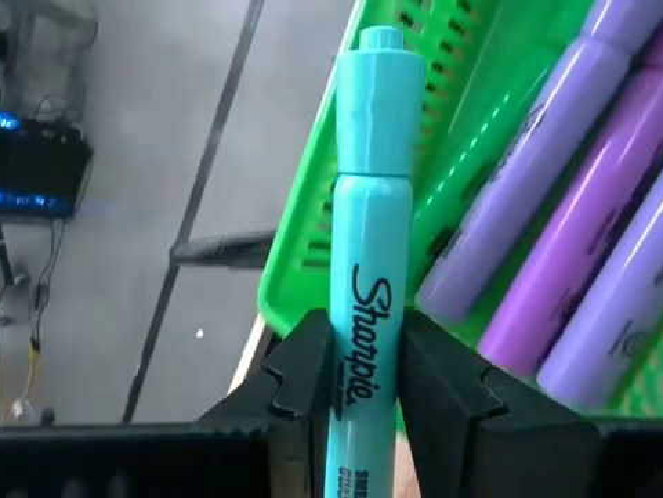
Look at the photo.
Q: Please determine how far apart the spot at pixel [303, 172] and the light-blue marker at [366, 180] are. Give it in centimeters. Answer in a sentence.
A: The distance separating the spot at pixel [303, 172] and the light-blue marker at [366, 180] is roughly 5.6 centimeters.
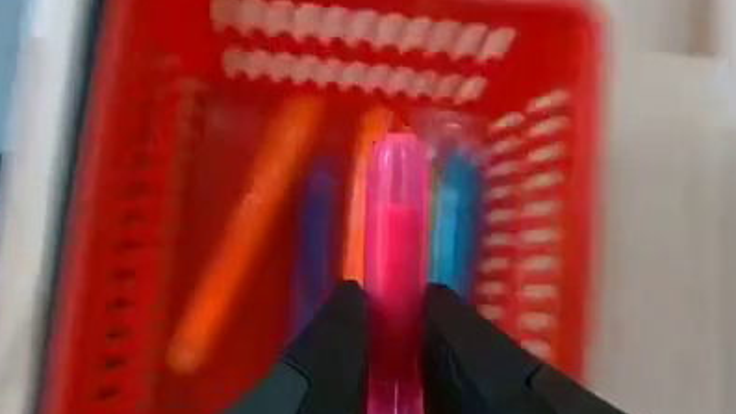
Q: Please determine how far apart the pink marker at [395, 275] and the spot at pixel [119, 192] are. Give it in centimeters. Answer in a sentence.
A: The distance separating the pink marker at [395, 275] and the spot at pixel [119, 192] is roughly 8.0 centimeters.
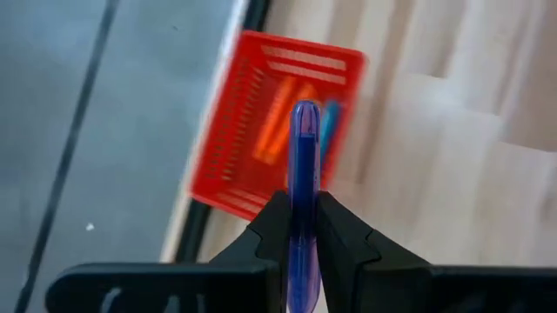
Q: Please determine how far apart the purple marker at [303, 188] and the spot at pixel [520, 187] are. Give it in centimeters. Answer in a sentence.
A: The distance separating the purple marker at [303, 188] and the spot at pixel [520, 187] is roughly 23.0 centimeters.
